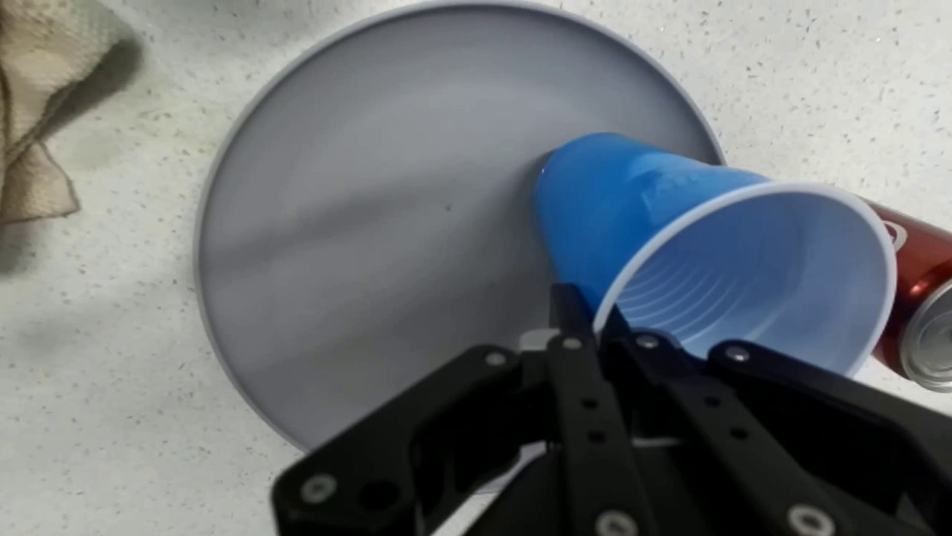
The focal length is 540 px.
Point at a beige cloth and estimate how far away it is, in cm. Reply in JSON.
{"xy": [61, 34], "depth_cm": 20.0}
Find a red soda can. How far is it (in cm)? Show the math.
Pixel: (913, 348)
Endpoints: (911, 217), (911, 379)
Apparent span = 379 - 217 = 162 px
Actual span ≈ 6.6 cm
Distance = focal length · actual span / apparent span = 540 · 6.6 / 162 = 22.0 cm
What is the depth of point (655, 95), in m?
0.245
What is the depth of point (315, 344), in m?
0.286
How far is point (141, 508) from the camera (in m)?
0.324
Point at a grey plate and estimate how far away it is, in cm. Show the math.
Pixel: (372, 263)
Endpoints: (207, 329), (639, 51)
Apparent span = √((639 - 207)² + (329 - 51)²) = 514 px
Actual span ≈ 23.7 cm
Distance = focal length · actual span / apparent span = 540 · 23.7 / 514 = 24.9 cm
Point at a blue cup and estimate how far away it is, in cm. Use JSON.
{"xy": [729, 254], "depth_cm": 20.3}
